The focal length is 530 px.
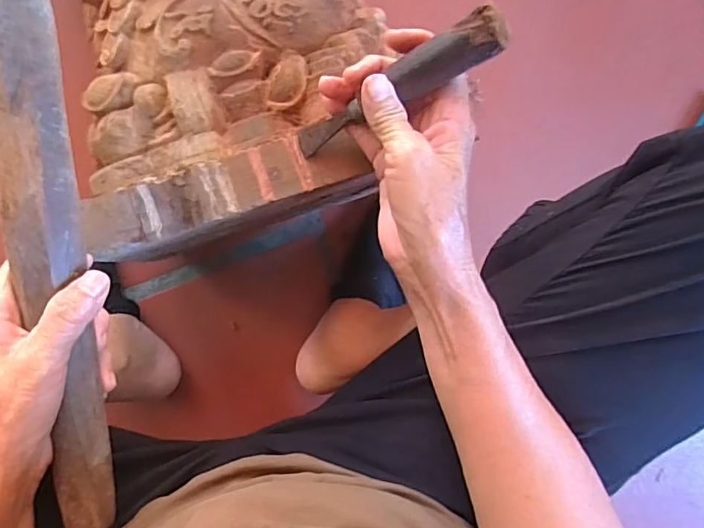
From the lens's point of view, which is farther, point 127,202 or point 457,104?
point 127,202

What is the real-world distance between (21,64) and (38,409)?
184 millimetres

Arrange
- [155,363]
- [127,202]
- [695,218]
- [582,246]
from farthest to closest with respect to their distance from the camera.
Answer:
[155,363] > [127,202] > [582,246] > [695,218]

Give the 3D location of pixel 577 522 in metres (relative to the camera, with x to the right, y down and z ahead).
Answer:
(0.121, 0.140, 0.308)

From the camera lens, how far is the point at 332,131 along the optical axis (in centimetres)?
35.7

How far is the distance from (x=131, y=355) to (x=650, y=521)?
25.69 inches

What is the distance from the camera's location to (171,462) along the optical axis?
1.254 ft

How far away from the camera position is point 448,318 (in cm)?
31.5

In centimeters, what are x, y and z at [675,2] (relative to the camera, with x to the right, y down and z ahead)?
(36.9, -30.2, 64.8)

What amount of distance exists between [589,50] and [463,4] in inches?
6.15

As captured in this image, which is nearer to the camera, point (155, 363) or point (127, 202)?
point (127, 202)

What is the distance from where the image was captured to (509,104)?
24.30 inches

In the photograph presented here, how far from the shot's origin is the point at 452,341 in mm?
319

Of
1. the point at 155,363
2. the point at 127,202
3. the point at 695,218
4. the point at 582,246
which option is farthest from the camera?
the point at 155,363

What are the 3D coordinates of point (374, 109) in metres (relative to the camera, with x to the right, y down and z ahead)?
(0.012, -0.090, 0.313)

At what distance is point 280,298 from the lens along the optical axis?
595mm

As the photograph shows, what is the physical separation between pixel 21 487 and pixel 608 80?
67.9 centimetres

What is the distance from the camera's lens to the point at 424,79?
1.018ft

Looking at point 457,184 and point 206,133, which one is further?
point 206,133

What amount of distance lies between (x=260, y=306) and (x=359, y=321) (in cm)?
13.5

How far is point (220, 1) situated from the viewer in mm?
372

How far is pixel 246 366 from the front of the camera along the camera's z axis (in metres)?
0.589

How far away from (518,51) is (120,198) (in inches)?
18.84
